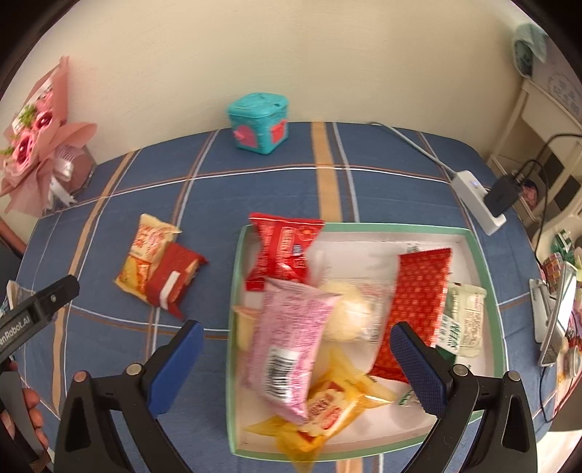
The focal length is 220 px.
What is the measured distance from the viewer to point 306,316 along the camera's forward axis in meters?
0.145

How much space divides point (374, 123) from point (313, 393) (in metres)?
0.477

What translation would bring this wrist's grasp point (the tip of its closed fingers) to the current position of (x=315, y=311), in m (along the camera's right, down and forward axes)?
(0.013, 0.000, 0.018)

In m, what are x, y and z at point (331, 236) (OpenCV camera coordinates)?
(0.041, -0.023, 0.250)

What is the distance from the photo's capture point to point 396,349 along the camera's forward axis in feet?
0.305

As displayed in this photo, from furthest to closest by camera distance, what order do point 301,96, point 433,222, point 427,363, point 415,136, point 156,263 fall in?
point 415,136, point 301,96, point 433,222, point 156,263, point 427,363

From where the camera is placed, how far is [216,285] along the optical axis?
0.778 ft

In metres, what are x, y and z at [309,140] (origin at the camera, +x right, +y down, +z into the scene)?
(0.026, -0.203, 0.355)

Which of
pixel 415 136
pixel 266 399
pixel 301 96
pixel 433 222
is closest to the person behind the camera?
pixel 266 399

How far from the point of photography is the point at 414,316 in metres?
0.163

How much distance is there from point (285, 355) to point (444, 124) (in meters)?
0.560

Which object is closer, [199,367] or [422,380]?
[422,380]

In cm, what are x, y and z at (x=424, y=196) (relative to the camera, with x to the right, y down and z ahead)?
(19.9, -9.2, 29.3)

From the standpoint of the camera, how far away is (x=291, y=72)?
11.85 inches

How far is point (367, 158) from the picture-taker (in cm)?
32.8

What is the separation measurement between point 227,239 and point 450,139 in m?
0.548

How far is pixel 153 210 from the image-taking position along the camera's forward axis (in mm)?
290

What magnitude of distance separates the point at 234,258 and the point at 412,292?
190 millimetres

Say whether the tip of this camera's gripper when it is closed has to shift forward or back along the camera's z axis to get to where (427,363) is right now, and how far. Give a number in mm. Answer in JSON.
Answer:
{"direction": "back", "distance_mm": 62}

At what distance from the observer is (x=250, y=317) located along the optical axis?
17.6cm

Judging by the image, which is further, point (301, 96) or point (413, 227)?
point (301, 96)

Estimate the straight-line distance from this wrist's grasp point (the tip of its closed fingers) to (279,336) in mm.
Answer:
25

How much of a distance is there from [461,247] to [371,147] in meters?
0.227

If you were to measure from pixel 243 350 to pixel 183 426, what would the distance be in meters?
0.119

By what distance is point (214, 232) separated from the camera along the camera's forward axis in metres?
0.267

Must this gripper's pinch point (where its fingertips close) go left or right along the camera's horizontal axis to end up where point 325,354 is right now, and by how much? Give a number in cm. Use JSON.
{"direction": "right", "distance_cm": 2.8}

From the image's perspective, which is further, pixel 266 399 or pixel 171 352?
pixel 266 399
